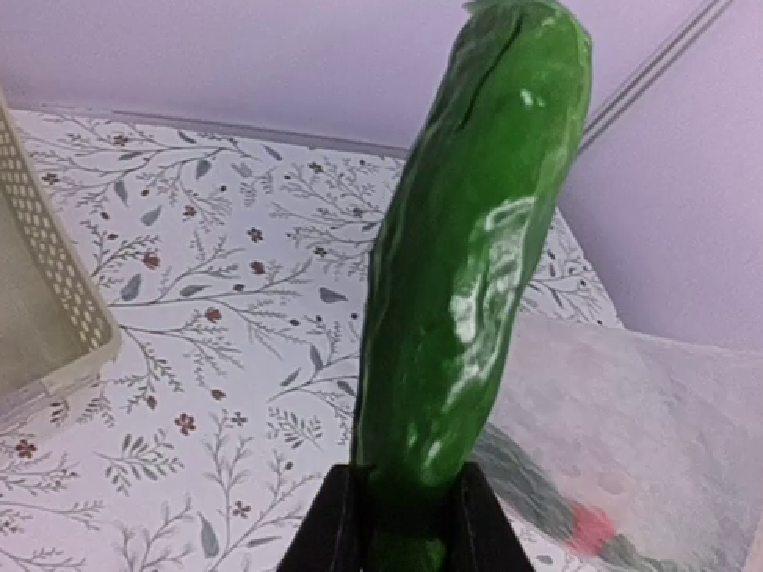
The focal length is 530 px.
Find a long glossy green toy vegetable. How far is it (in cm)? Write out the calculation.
Pixel: (478, 253)
Edge pixels: (374, 247), (521, 294)
Size in pixels = sqrt((521 - 374)^2 + (294 - 247)^2) = 154 px
Physical size: about 2.5 cm
Distance from the camera = focal length * physical size / size in pixels = 530 * 2.5 / 154 = 8.6 cm
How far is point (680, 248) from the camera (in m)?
0.818
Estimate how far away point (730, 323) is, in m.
0.739
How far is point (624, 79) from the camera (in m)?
0.873
